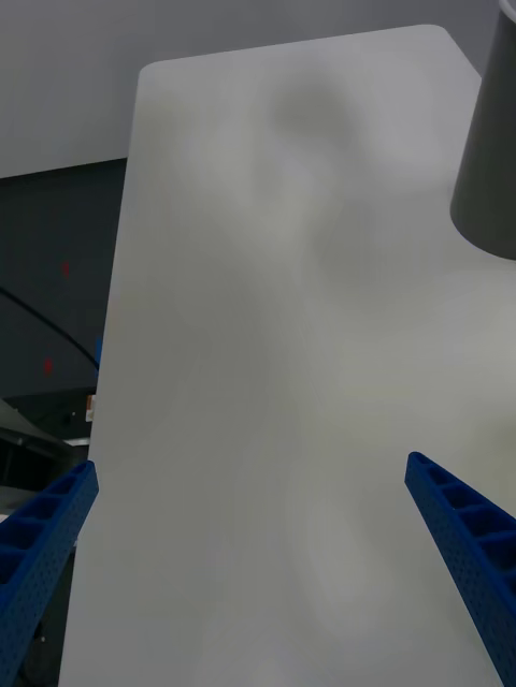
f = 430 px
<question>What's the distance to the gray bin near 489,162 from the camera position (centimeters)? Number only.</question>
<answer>43.4</answer>
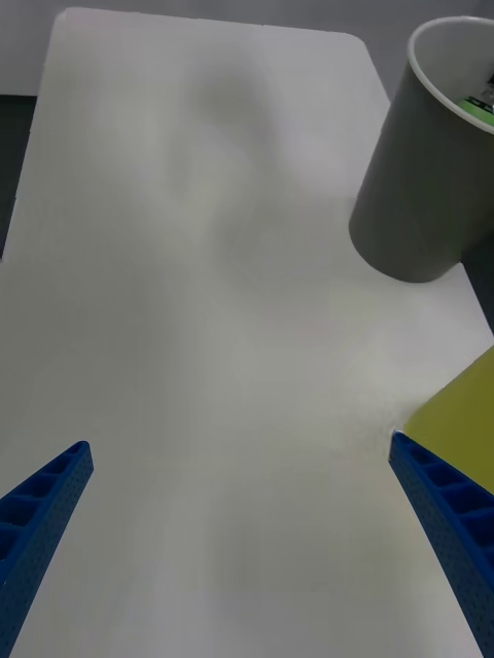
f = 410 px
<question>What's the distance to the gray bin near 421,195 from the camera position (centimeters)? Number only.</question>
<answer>41.9</answer>
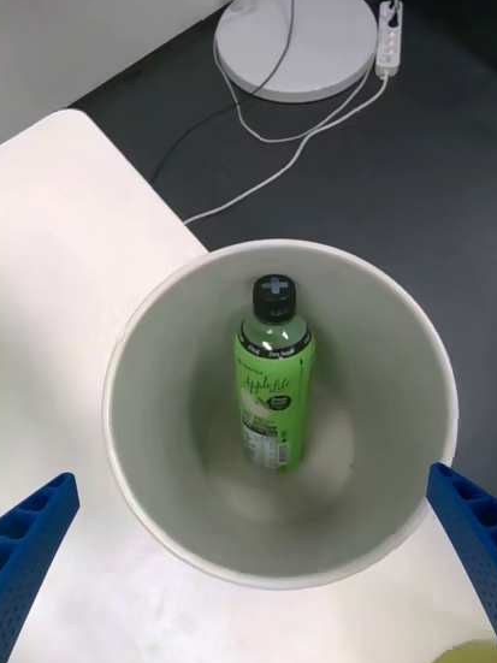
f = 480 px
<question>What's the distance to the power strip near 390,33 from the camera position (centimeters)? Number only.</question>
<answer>165.8</answer>
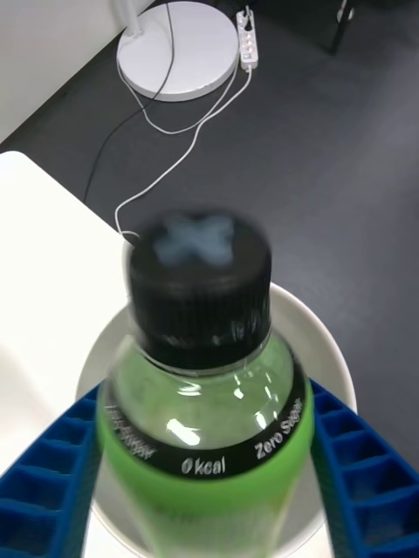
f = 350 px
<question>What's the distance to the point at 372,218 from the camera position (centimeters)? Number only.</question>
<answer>127.8</answer>
